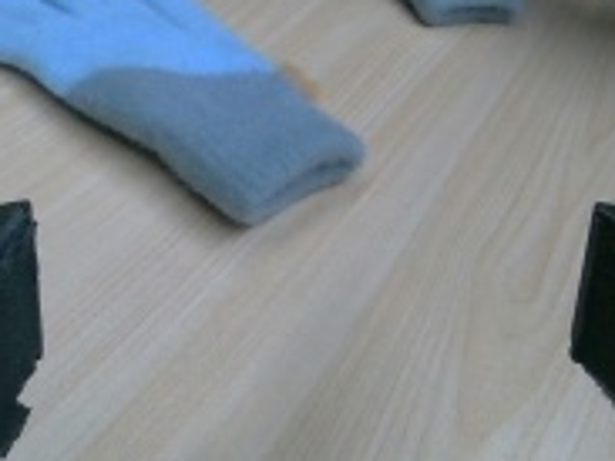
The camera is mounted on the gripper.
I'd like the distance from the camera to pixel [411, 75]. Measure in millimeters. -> Around 283 millimeters.
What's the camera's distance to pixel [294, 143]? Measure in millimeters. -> Around 204 millimeters.
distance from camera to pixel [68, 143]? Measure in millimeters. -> Around 201 millimeters.
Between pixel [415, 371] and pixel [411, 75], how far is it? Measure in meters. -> Around 0.137 meters.
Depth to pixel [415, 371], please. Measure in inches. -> Around 7.3 inches.
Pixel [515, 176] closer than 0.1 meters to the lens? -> No.
